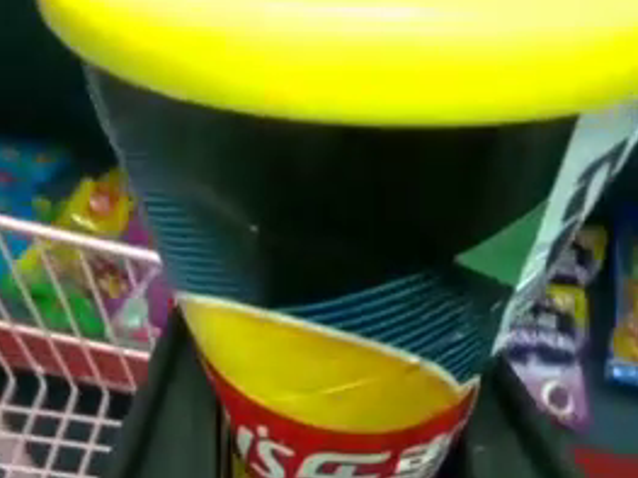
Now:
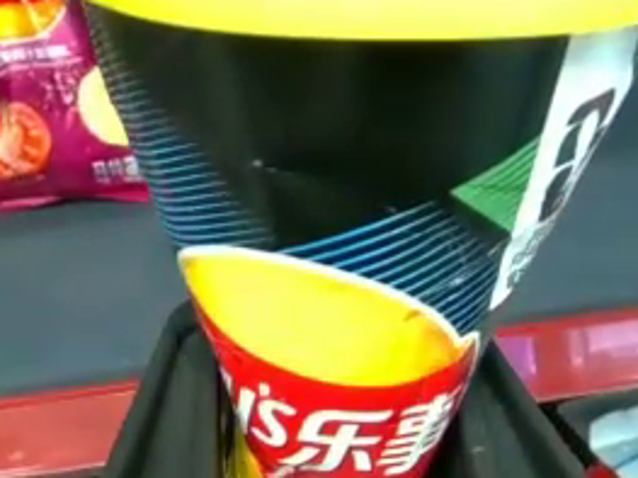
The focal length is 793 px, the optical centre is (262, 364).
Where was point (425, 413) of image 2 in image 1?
on the gripper
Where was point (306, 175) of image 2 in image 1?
on the gripper
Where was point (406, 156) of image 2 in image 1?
on the gripper
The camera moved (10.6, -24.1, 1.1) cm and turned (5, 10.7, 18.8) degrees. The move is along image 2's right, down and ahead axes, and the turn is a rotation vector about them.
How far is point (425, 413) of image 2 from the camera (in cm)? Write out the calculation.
Match in image 1: it moves with the camera, so can't triangulate
Depth by eye: about 8.6 cm
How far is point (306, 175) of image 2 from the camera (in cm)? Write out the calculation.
Match in image 1: it moves with the camera, so can't triangulate
Depth by eye: about 6.1 cm
